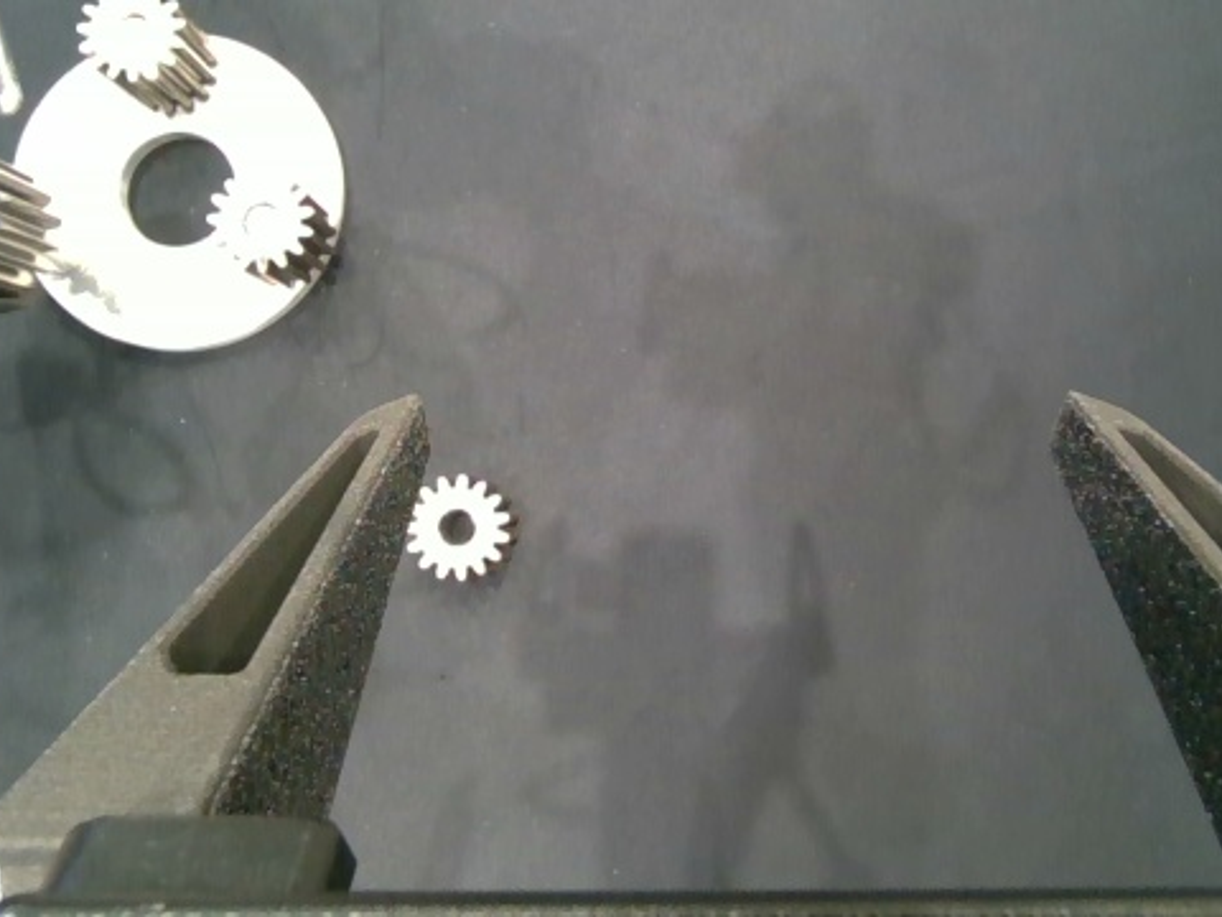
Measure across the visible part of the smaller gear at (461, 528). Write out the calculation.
Actual size: about 3.9 cm
Endpoints: (446, 576), (477, 482)
Apparent size = sqrt((477 - 446)^2 + (576 - 482)^2) = 99 px
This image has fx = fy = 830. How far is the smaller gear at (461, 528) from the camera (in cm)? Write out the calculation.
Depth = focal length * actual size / apparent size = 830 * 3.9 / 99 = 32.7 cm
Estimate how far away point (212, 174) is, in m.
0.358
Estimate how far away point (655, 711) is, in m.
0.349
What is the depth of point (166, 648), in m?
0.078
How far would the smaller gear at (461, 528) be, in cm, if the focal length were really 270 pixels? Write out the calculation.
Depth = focal length * actual size / apparent size = 270 * 3.9 / 99 = 10.6 cm
